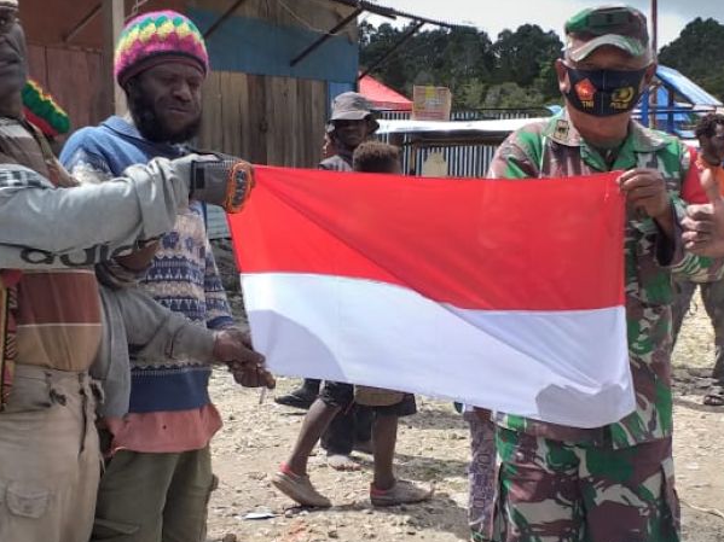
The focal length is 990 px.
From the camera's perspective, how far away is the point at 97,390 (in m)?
2.63

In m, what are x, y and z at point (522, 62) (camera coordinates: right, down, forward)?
(8.69, -11.30, 53.20)

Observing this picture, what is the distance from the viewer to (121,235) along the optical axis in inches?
89.6

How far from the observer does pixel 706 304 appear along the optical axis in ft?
25.4

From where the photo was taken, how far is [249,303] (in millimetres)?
3358

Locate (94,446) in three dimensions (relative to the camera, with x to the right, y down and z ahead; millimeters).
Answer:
(-690, 452, 2609)

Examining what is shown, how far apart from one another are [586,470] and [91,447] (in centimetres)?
143

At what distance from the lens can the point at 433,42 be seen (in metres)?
56.0

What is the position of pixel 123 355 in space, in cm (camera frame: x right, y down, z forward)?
(-64, 23, 272)

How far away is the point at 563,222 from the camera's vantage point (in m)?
2.99

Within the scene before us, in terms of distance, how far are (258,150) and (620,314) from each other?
10.8m

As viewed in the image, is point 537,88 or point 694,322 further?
point 537,88

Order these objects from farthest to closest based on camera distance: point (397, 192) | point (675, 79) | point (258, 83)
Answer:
1. point (675, 79)
2. point (258, 83)
3. point (397, 192)

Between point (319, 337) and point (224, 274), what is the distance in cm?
866

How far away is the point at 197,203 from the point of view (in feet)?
9.46

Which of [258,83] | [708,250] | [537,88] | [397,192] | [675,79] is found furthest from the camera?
[537,88]

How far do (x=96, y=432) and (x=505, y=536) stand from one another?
1317mm

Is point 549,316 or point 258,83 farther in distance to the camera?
point 258,83

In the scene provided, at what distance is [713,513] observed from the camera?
5382 mm

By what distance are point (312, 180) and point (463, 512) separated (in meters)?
2.64

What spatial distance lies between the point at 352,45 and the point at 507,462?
12590 mm

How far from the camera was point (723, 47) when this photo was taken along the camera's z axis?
70902mm

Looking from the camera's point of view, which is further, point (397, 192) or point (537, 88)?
point (537, 88)
